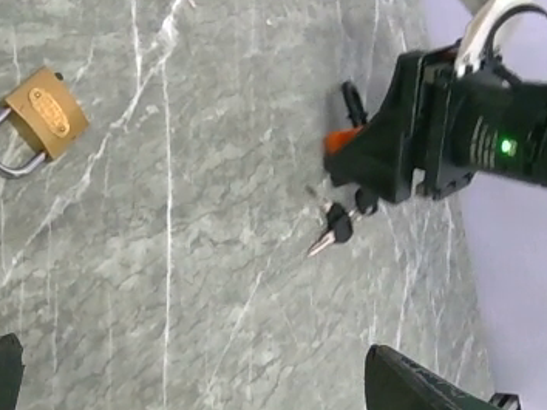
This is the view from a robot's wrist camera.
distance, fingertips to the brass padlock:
0.198 m
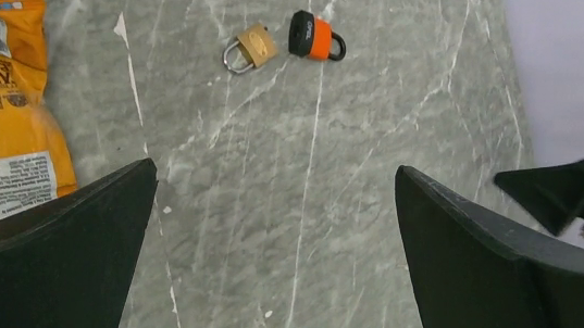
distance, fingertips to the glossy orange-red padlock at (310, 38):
0.315 m
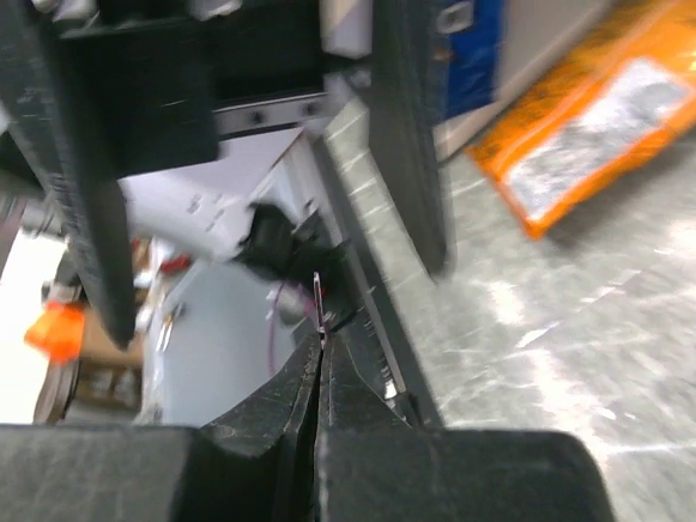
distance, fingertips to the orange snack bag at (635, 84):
0.381 m
